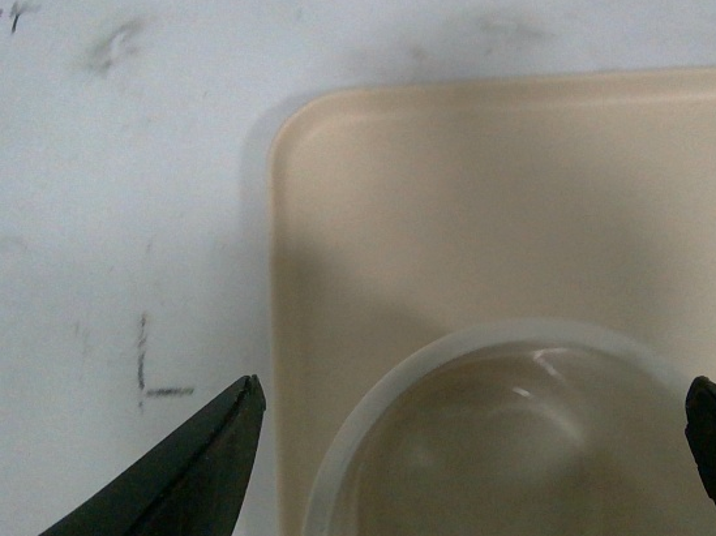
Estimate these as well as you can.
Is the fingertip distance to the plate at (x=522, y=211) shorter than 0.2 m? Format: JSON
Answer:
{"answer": true}
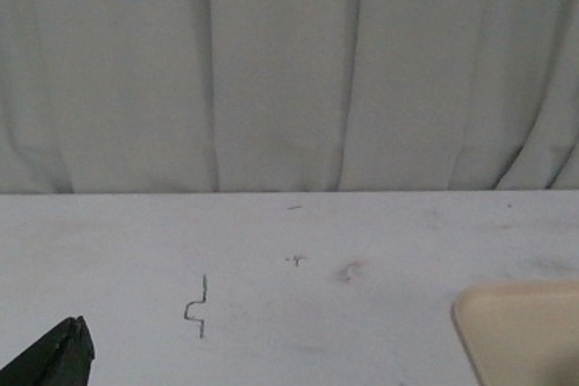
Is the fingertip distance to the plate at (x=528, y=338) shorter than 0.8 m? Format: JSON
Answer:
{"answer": true}
